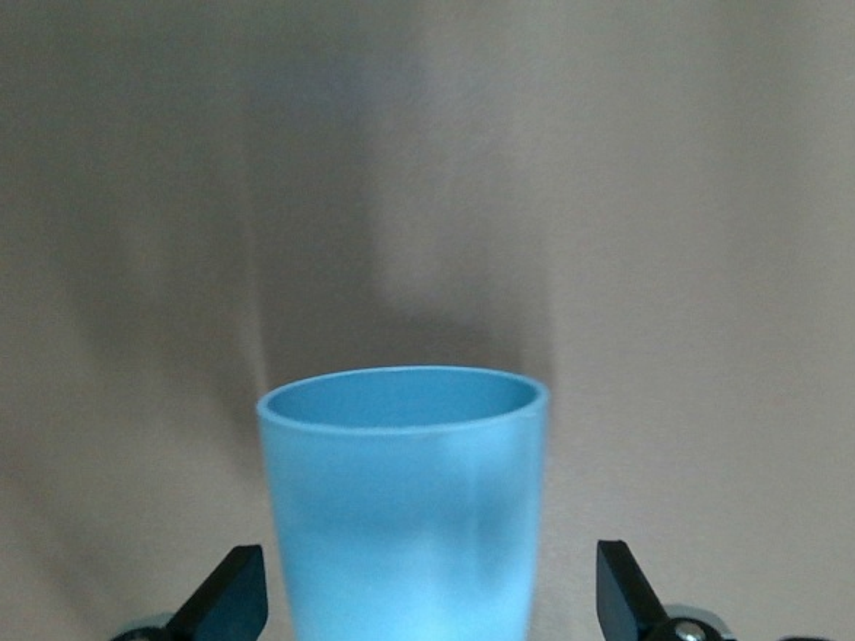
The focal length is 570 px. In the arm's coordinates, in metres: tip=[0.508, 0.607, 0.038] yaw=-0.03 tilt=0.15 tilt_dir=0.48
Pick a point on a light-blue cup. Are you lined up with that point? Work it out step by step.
Light-blue cup: at (405, 469)
Where the gripper would land: (432, 557)
Offset right in the image ≈ -0.008 m
Offset up in the image ≈ 0.036 m
Image right, in the arm's axes = (cos(yaw), sin(yaw)) = (cos(-0.03), sin(-0.03)) = (1.000, -0.030)
Image up, in the arm's axes = (-sin(yaw), cos(yaw)) = (0.030, 1.000)
Move = offset right * image right + offset up * image up = -0.008 * (1.000, -0.030) + 0.036 * (0.030, 1.000) = (-0.007, 0.036) m
Target = tip + move = (0.508, 0.607) + (-0.007, 0.036) = (0.501, 0.643) m
Distance to move = sqrt((-0.007)^2 + 0.036^2) = 0.037 m
Lined up (within 0.02 m)? 0.037 >= 0.02, so no
